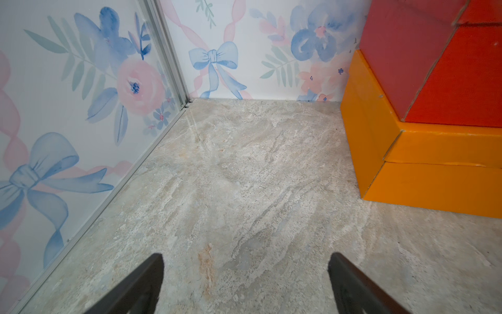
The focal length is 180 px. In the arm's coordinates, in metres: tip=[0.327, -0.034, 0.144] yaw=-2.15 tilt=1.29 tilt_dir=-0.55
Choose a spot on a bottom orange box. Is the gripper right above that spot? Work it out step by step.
Bottom orange box: pixel (434, 184)
Spot straight below the gripper: (258, 309)
Offset right in the picture ≈ 0.213 m
Offset up in the picture ≈ 0.096 m
Picture right, in the arm's axes = (cos(yaw), sin(yaw)) = (cos(-2.15), sin(-2.15)) = (-0.547, -0.837)
Picture up, in the arm's axes = (-sin(yaw), cos(yaw)) = (0.837, -0.547)
Move = offset right × picture right + offset up × picture up = 0.213 × (-0.547, -0.837) + 0.096 × (0.837, -0.547) = (-0.036, -0.231) m
New position = tip + move = (0.327, -0.034) + (-0.036, -0.231) = (0.291, -0.265) m
Length of the move = √((-0.036)² + (-0.231)²) = 0.234 m
Lined up (within 0.02 m)? 0.234 ≥ 0.02, so no
